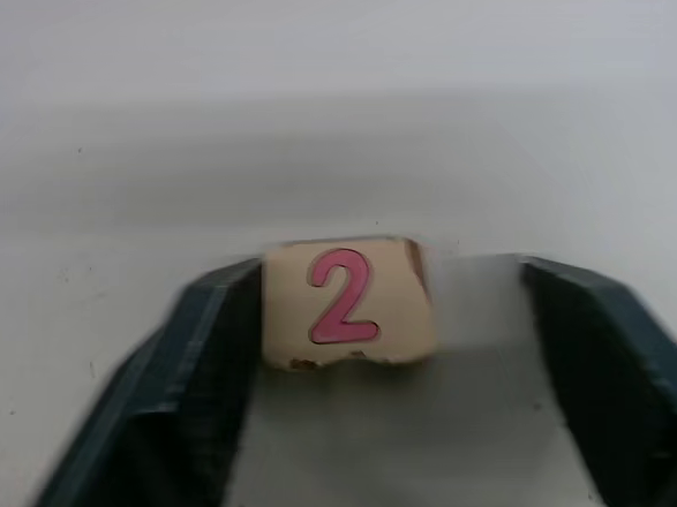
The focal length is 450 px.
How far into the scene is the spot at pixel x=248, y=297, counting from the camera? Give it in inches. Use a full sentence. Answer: Seen from the camera, the spot at pixel x=248, y=297 lies at a depth of 3.6 in.
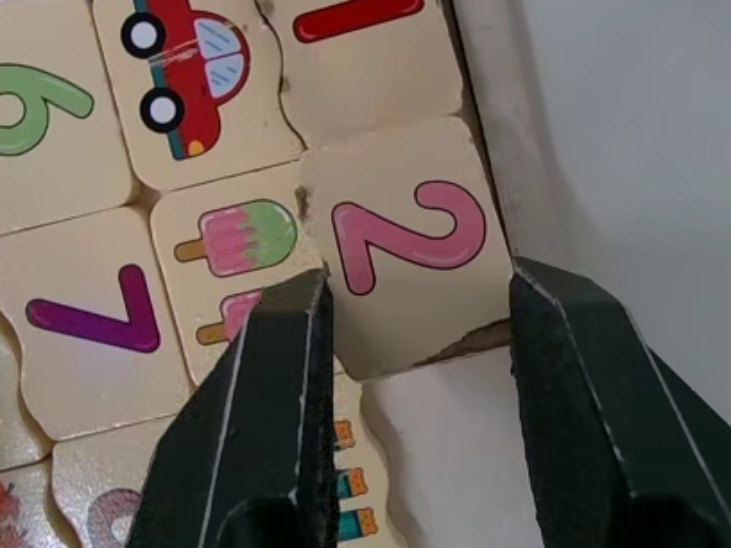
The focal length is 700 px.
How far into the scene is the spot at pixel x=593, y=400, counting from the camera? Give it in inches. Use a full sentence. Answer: Seen from the camera, the spot at pixel x=593, y=400 lies at a depth of 2.7 in.
